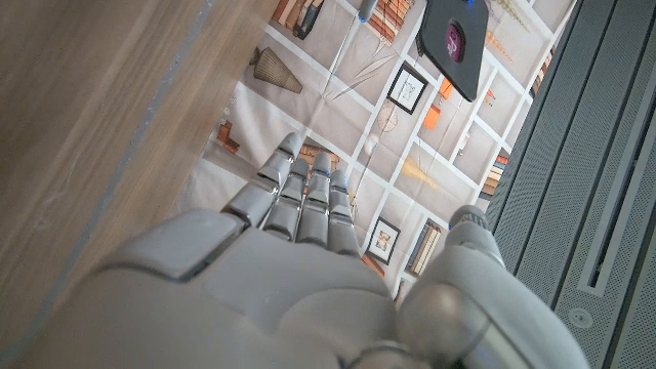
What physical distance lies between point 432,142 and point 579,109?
1.284 meters

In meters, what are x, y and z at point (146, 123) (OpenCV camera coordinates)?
(-0.226, -0.077, 0.277)

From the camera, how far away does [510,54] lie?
0.749 metres

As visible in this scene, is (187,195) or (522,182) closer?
(187,195)

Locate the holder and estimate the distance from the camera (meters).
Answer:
(457, 41), 0.164 meters

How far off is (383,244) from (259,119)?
48.1 centimetres

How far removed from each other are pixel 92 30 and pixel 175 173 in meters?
0.302

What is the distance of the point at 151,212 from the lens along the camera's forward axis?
1.343 feet

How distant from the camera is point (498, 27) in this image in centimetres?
72.5

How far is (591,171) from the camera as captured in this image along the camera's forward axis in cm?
115.0

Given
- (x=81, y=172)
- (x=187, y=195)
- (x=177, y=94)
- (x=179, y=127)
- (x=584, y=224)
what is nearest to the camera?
(x=81, y=172)

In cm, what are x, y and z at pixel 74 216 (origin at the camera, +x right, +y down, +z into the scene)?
(-26.6, 2.3, 23.5)

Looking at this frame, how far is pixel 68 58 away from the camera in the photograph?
161mm

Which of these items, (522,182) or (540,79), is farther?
(522,182)

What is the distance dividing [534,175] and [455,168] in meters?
1.000

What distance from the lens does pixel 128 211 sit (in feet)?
1.087

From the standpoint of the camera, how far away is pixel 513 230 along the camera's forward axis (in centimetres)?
131.9

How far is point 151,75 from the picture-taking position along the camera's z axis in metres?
0.248
